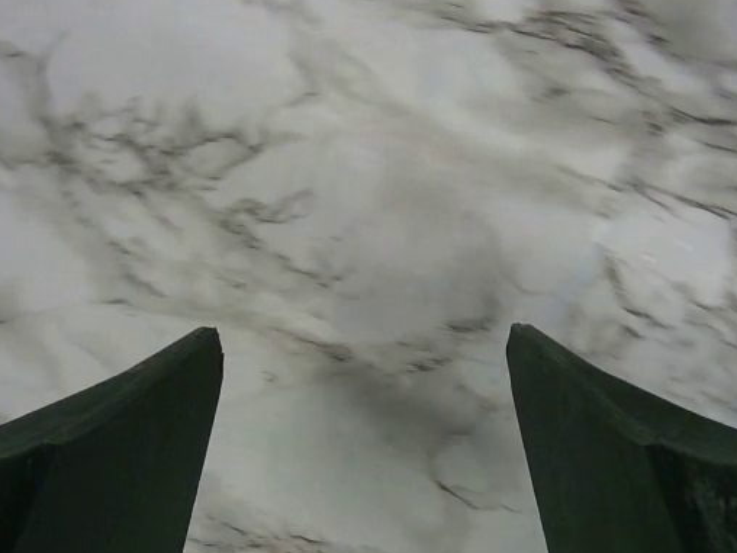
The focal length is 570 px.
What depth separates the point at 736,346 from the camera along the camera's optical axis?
0.607 feet

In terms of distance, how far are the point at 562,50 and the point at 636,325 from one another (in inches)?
3.80

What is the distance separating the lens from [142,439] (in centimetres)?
9.8

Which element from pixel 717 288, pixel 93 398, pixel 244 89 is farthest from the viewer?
pixel 244 89

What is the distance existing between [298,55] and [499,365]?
131 millimetres

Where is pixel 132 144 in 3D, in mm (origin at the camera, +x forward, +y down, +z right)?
(217, -50, -90)

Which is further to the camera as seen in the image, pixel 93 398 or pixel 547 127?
pixel 547 127

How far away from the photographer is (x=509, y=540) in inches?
7.99

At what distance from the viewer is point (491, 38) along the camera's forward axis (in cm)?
19.1

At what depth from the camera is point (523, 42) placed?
0.19 metres

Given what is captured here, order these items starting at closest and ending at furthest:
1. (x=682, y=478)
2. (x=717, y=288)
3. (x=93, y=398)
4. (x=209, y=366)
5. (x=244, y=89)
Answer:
(x=682, y=478)
(x=93, y=398)
(x=209, y=366)
(x=717, y=288)
(x=244, y=89)

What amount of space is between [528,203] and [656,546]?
0.477ft

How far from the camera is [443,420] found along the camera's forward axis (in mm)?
204

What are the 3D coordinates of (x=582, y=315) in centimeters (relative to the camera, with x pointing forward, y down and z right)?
(19.3, 1.3, 7.3)

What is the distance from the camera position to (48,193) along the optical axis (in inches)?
8.86

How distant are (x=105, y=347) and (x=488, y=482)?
0.506 feet

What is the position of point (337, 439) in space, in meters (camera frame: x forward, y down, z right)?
(0.212, 0.060, -0.011)

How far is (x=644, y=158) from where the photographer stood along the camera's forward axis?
18.6 cm

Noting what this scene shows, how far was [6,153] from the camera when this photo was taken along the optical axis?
227 millimetres

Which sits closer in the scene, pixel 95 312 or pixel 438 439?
pixel 438 439

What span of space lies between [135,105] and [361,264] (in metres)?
0.11

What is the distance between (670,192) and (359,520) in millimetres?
160

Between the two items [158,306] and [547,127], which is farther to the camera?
[158,306]
